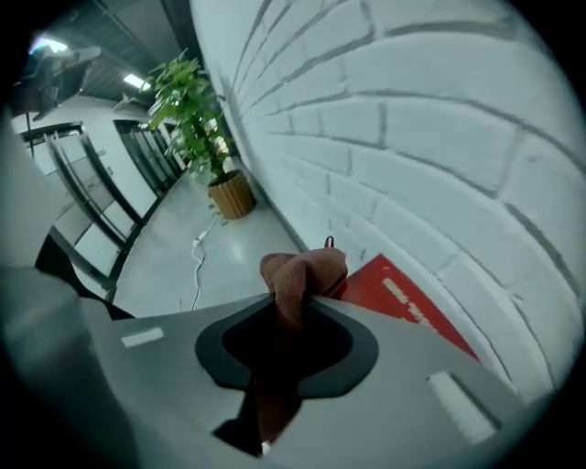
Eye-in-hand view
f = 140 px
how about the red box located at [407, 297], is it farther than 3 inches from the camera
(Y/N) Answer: Y
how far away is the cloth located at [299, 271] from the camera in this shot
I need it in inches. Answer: 4.0 inches
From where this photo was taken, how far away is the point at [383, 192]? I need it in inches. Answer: 6.2 inches
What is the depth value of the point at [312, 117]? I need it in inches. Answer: 7.9 inches
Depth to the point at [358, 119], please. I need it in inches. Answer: 5.1 inches
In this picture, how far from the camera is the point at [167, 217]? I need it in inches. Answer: 74.1 inches
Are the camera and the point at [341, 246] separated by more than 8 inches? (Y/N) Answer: Y
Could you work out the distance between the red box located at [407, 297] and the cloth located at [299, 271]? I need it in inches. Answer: 4.0 inches
